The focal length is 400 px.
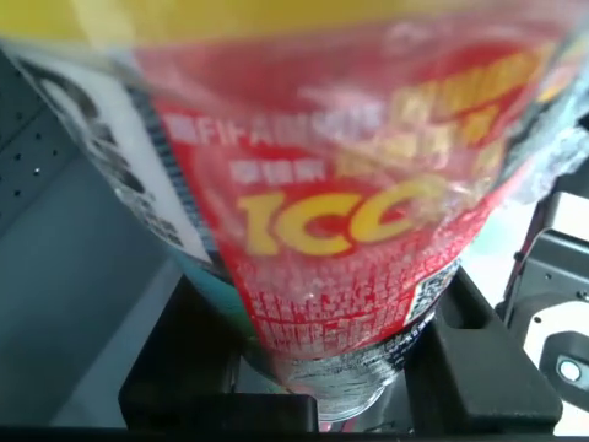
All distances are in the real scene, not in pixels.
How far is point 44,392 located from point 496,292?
1.396 feet

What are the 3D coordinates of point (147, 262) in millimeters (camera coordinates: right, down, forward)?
(-119, 33, 320)

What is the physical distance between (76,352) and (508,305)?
394 mm

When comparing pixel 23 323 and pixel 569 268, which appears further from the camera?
pixel 569 268

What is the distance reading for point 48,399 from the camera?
0.274 meters

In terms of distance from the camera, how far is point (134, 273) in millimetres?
316

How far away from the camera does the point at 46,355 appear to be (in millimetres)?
290

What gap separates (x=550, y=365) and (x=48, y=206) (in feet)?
1.579

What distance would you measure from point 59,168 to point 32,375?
18.8 cm

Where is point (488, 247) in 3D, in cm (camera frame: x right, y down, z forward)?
(22.0, 3.0, 45.7)

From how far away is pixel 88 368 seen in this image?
281 millimetres

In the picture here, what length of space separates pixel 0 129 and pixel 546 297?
0.524 meters

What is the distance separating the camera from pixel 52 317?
11.97 inches

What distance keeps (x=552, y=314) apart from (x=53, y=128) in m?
0.503

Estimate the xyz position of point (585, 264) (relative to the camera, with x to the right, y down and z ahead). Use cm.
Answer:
(29.5, 4.4, 40.9)

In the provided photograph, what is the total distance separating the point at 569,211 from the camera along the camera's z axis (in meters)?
0.425

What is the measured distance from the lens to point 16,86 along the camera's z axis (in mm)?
316

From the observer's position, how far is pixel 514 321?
39.4cm

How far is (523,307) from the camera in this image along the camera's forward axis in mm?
402
